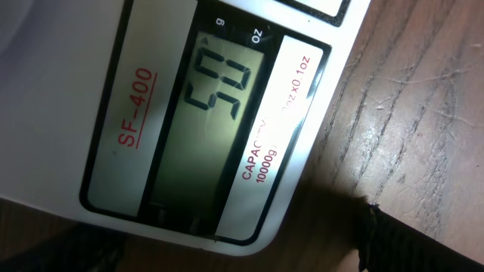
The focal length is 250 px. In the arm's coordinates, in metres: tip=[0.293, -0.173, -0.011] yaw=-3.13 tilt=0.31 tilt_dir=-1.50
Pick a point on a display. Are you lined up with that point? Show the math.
Display: at (217, 89)
Going straight down, the gripper lands at: (240, 223)
Offset right in the image ≈ -0.007 m
Offset up in the image ≈ 0.050 m
Image right, in the arm's axes = (cos(yaw), sin(yaw)) = (cos(-3.13), sin(-3.13)) = (-1.000, -0.012)
Image up, in the arm's axes = (-sin(yaw), cos(yaw)) = (0.012, -1.000)
Move = offset right * image right + offset up * image up = -0.007 * (-1.000, -0.012) + 0.050 * (0.012, -1.000) = (0.008, -0.050) m
Target = tip + move = (0.293, -0.173) + (0.008, -0.050) = (0.301, -0.223) m
Length of the move = sqrt(0.008^2 + (-0.050)^2) = 0.051 m
Lined up (within 0.02 m)? 0.051 >= 0.02, so no
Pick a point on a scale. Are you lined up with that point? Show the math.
Scale: at (159, 156)
Going straight down, the gripper lands at: (240, 223)
Offset right in the image ≈ -0.025 m
Offset up in the image ≈ 0.030 m
Image right, in the arm's axes = (cos(yaw), sin(yaw)) = (cos(-3.13), sin(-3.13)) = (-1.000, -0.012)
Image up, in the arm's axes = (-sin(yaw), cos(yaw)) = (0.012, -1.000)
Move = offset right * image right + offset up * image up = -0.025 * (-1.000, -0.012) + 0.030 * (0.012, -1.000) = (0.025, -0.030) m
Target = tip + move = (0.293, -0.173) + (0.025, -0.030) = (0.318, -0.203) m
Length of the move = sqrt(0.025^2 + (-0.030)^2) = 0.039 m
Lined up (within 0.02 m)? 0.039 >= 0.02, so no
